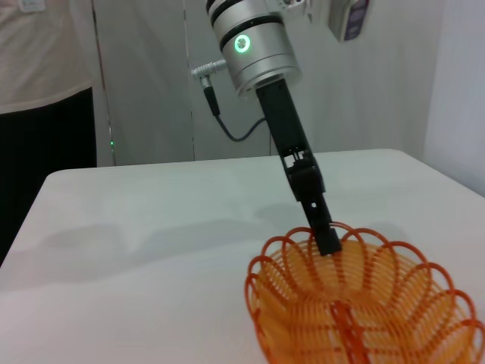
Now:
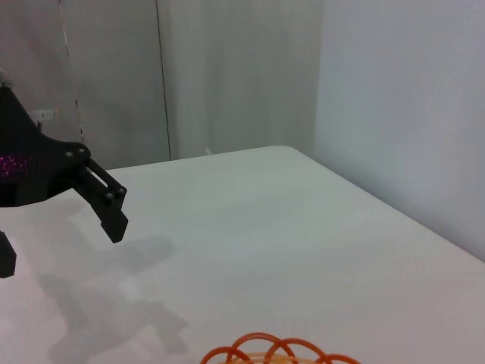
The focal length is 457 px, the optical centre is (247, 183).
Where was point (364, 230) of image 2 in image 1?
[472, 227]
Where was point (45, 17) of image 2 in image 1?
[175, 30]
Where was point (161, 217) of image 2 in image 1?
[276, 197]
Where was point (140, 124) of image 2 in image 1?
[246, 132]
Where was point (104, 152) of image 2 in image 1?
[211, 155]
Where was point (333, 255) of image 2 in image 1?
[439, 244]
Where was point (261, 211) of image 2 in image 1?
[369, 202]
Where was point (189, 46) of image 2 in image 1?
[301, 59]
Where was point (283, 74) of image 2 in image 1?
[396, 83]
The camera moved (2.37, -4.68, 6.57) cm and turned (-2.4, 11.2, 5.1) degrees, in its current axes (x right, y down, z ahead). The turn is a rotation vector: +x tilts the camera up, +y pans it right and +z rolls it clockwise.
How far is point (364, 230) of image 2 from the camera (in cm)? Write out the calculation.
Match in image 1: (472, 227)
Lens distortion: small
With the camera's turn undone = (472, 227) rotated by (2.4, -11.2, -5.1) degrees = (371, 190)
Shift in y = 190 - 230 = -40 px
Pixels from centre = 190 - 183 = 7 px
Depth = (focal length * move down - pixels from centre * move ahead) / shift = (457 * (-4.68) - 7 * 6.57) / (-40) = (-2138.76 - 45.99) / (-40) = -2184.75 / (-40) = 54.6 cm
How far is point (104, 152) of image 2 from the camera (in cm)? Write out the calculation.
Match in image 1: (211, 155)
Lens distortion: small
With the camera's turn undone = (211, 155) rotated by (2.4, -11.2, -5.1) degrees = (115, 142)
Shift in x = 115 - 104 = 11 px
Pixels from centre = 115 - 247 = -132 px
Depth = (focal length * move right - pixels from centre * move ahead) / shift = (457 * 2.37 - (-132) * 6.57) / 11 = (1083.09 - (-867.24)) / 11 = 1950.33 / 11 = 177.3 cm
